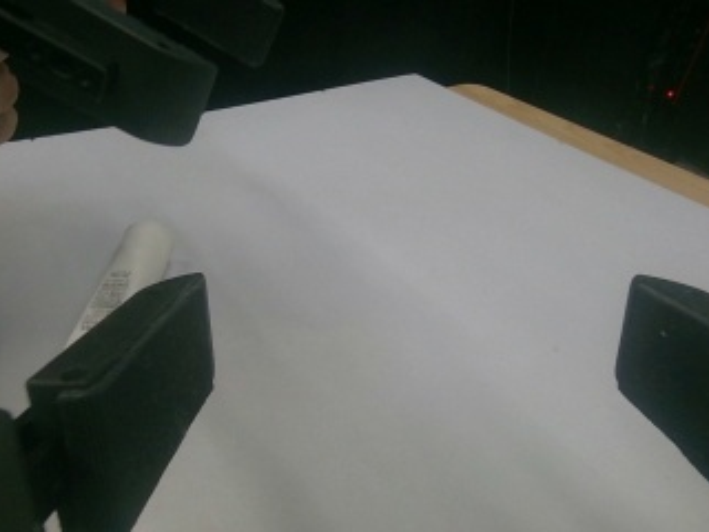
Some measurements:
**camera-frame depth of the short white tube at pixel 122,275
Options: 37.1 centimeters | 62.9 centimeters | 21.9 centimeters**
21.9 centimeters

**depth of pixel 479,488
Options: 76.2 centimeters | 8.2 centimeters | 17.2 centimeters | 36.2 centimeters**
17.2 centimeters

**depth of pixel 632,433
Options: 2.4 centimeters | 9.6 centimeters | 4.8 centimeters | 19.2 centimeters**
19.2 centimeters

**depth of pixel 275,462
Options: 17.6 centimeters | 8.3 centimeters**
17.6 centimeters

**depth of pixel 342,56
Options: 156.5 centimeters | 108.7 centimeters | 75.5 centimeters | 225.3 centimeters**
108.7 centimeters

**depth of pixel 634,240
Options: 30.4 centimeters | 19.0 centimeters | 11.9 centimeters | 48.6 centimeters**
30.4 centimeters

